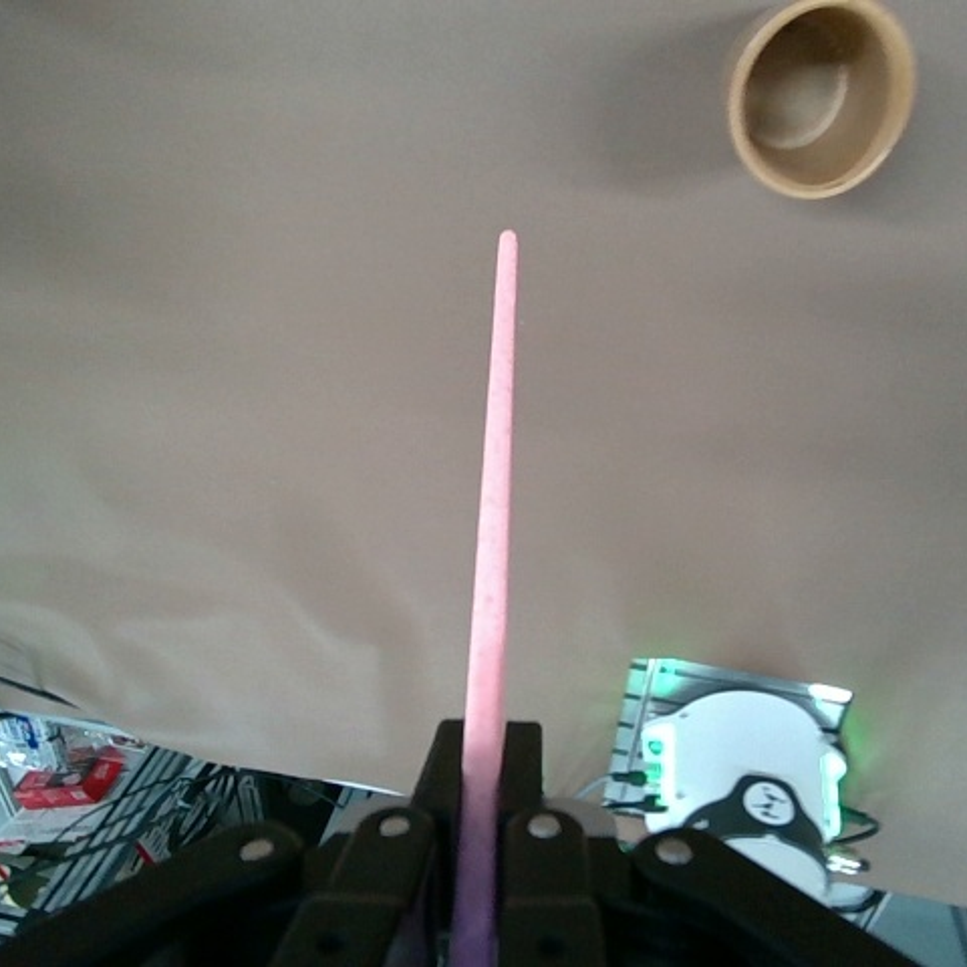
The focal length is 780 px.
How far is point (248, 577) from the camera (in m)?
0.727
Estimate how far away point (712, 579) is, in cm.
64.6
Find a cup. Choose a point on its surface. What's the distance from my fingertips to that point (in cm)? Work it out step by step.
Where the fingertips would meet: at (493, 770), depth: about 16.4 cm
Cup: at (818, 69), depth: about 43.4 cm
Ahead = object depth - fingertip depth = 43.4 - 16.4 = 27.0 cm
Right of the fingertips: about 16.5 cm
Down from the fingertips: about -29.4 cm
Straight-line distance = sqrt(ahead^2 + right^2 + down^2) = sqrt(27.0^2 + 16.5^2 + (-29.4)^2) = 43.2 cm
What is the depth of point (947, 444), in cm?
55.1
